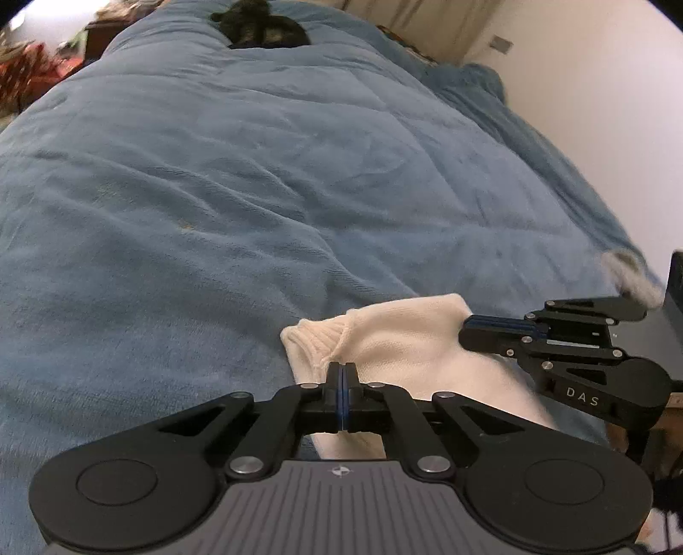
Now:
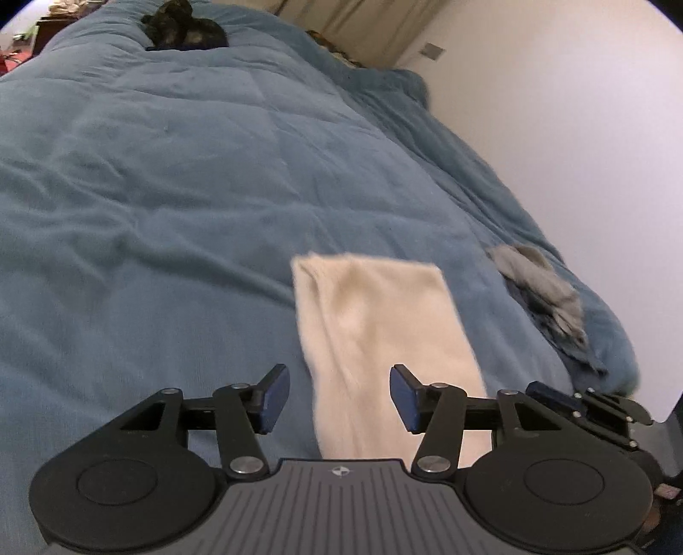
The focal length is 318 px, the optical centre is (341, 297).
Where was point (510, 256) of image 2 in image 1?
[614, 265]
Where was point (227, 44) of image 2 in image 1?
[309, 41]
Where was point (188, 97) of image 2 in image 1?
[312, 100]
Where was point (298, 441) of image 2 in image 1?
hidden
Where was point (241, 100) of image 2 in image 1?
[366, 104]
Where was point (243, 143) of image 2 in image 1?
[400, 156]
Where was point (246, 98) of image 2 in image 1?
[369, 102]
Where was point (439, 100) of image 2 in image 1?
[516, 96]
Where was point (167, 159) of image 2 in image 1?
[337, 171]
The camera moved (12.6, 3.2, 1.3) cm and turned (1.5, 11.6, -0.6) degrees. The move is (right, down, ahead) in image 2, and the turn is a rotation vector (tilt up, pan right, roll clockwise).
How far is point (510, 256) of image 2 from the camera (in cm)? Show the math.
In image 1: (614, 265)
Lens distortion: too large to triangulate
Depth ≈ 57.1 cm
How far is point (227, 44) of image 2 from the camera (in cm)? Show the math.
In image 1: (309, 41)
Lens distortion: too large to triangulate
Depth ≈ 74.5 cm
